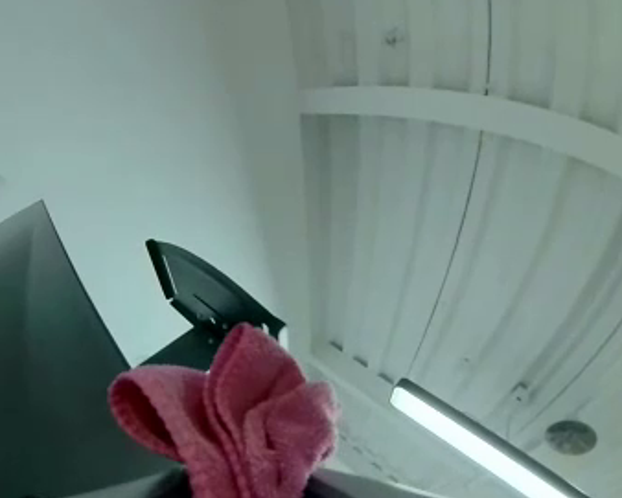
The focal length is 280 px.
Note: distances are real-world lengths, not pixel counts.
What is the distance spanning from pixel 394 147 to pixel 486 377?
1225 mm

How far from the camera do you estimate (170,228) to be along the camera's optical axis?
0.952 m

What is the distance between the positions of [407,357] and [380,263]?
631mm

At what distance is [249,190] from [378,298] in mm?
974

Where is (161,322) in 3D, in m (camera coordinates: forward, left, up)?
(1.009, 0.618, -0.285)

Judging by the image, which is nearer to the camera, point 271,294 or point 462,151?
point 462,151

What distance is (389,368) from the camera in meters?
1.785

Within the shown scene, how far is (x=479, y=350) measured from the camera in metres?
1.288

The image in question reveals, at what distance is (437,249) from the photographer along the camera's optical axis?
1.304 m

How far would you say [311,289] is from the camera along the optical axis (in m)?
1.821

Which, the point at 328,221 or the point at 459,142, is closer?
the point at 459,142

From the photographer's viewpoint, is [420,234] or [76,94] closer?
[76,94]

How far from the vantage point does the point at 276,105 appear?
1.172 m

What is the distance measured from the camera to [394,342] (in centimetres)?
168.7

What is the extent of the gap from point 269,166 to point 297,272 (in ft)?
2.133

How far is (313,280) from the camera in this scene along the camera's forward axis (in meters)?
1.797

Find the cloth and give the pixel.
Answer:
[232, 486]

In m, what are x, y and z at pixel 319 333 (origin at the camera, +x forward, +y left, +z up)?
(2.065, -0.075, -0.638)
